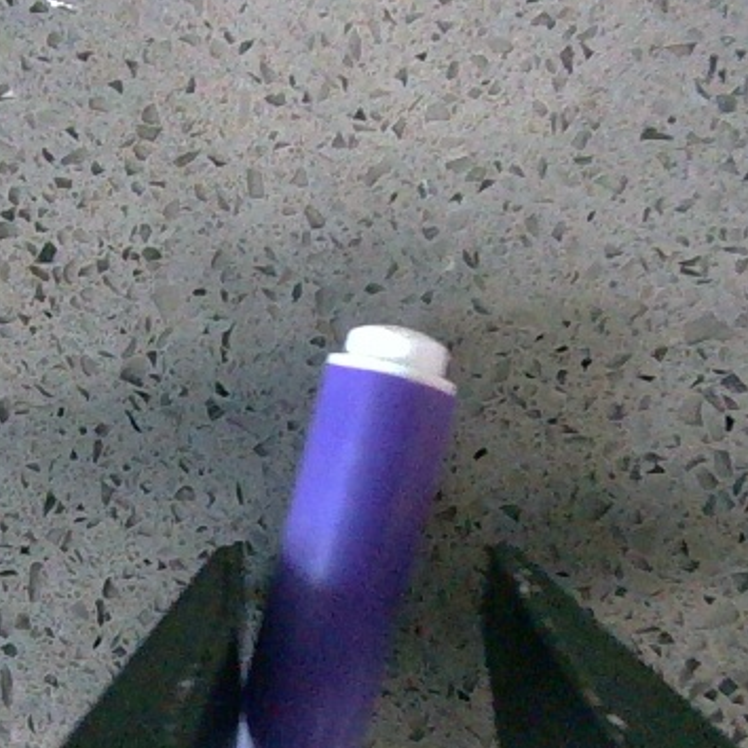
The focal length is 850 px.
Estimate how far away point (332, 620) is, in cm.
8.9
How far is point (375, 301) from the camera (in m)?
0.106
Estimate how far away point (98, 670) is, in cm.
10.5
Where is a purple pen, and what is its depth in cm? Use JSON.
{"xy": [385, 402], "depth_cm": 9.2}
